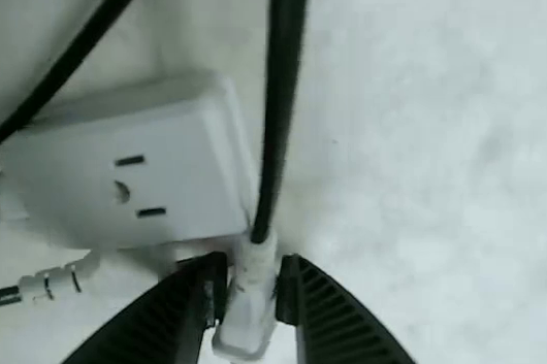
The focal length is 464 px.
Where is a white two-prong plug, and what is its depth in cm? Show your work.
Pixel: (246, 311)
Opposite edges: (230, 291), (275, 302)
Apparent size = √((275 − 230)² + (302 − 291)²) = 46 px
Real size ≈ 1.2 cm
Distance from the camera = focal length × real size / apparent size = 464 × 1.2 / 46 = 12.1 cm
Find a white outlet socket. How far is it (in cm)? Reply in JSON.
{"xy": [125, 183], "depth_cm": 9.2}
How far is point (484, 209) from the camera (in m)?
0.113
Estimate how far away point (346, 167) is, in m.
0.109
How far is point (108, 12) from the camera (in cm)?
8.4
